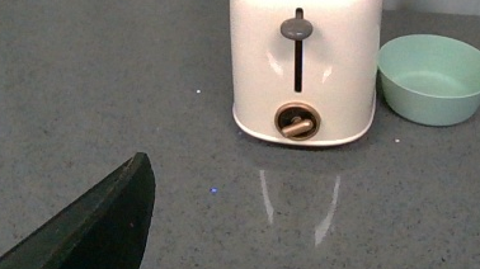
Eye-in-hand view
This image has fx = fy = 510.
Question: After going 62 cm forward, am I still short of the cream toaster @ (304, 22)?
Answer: no

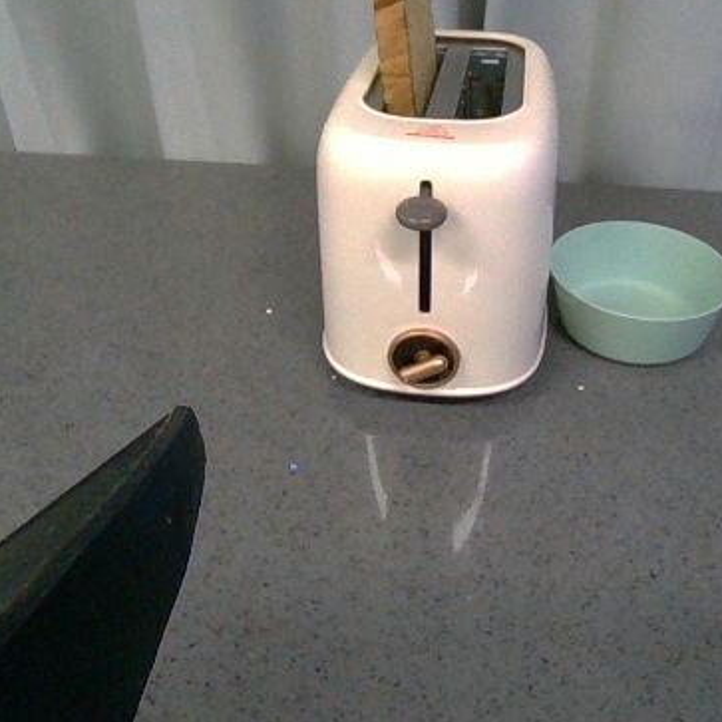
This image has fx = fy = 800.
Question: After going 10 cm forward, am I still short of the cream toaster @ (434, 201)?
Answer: yes

